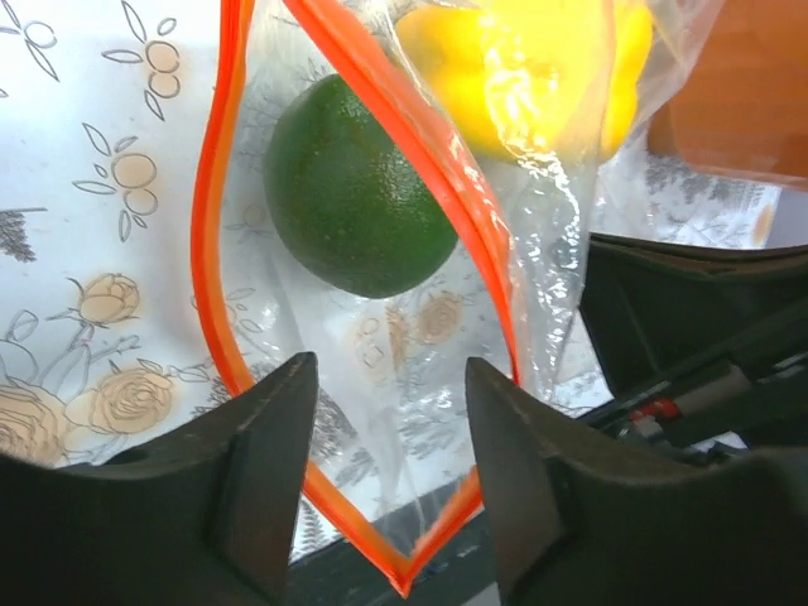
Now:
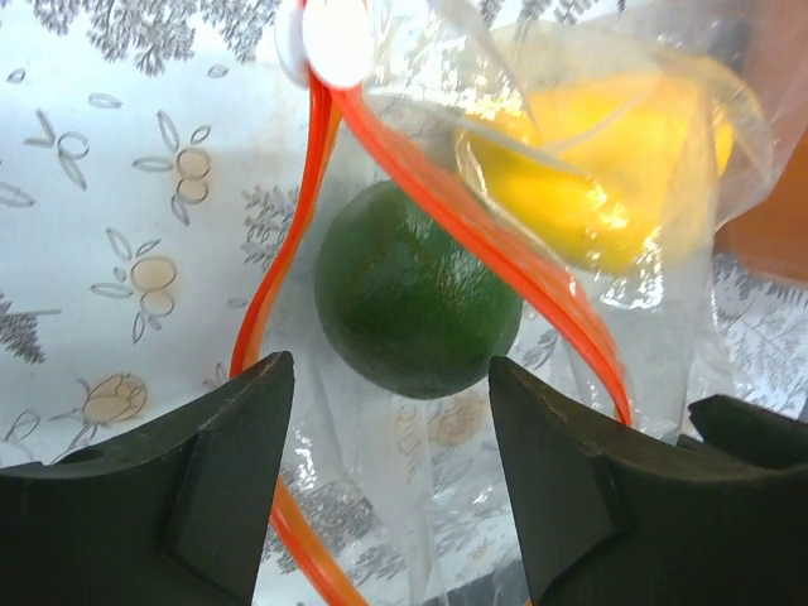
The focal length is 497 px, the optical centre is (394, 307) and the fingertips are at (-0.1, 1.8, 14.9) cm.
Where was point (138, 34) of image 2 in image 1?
out of view
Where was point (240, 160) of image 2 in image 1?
[208, 54]
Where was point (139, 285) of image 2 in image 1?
[121, 183]
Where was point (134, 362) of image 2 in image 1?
[123, 262]
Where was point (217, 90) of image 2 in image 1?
out of view
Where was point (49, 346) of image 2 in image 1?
[39, 245]
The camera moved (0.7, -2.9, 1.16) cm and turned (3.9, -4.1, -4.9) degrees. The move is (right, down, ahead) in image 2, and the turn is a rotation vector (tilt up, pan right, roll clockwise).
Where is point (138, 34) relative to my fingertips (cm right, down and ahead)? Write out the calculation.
Same point in image 1: out of view, so can't triangulate
Depth by eye ≈ 13.5 cm
Right of the camera ≈ -7.1 cm
Down from the camera ≈ -7.5 cm
Offset = (right, down, depth) - fingertips = (-7.1, -7.5, 13.5) - (-0.1, 1.8, 14.9) = (-7.0, -9.3, -1.4) cm
Between the fingers? no
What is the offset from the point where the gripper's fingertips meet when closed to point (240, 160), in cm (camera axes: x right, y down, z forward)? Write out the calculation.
Same point in image 1: (208, 54)
Lens distortion: small
Corrected for the turn = (208, 54) rotated by (-3.9, 4.1, 4.9) degrees = (272, 88)
Shift in y = 88 - 160 = -72 px
Pixels from centre = 88 - 307 = -219 px
Depth = (focal length · move down - pixels from centre · move ahead) / shift = (497 · (-2.9) - (-219) · 1.16) / (-72) = (-1441.3 - (-254.04)) / (-72) = -1187.26 / (-72) = 16.5 cm
Right of the camera = (x - centre x) · depth / focal length = (240 - 394) · 16.5 / 497 = -5.1 cm
Down from the camera = (y - centre y) · depth / focal length = (160 - 307) · 16.5 / 497 = -4.9 cm
Offset = (right, down, depth) - fingertips = (-5.1, -4.9, 16.5) - (-0.1, 1.8, 14.9) = (-5.0, -6.7, 1.6) cm
Between the fingers? no
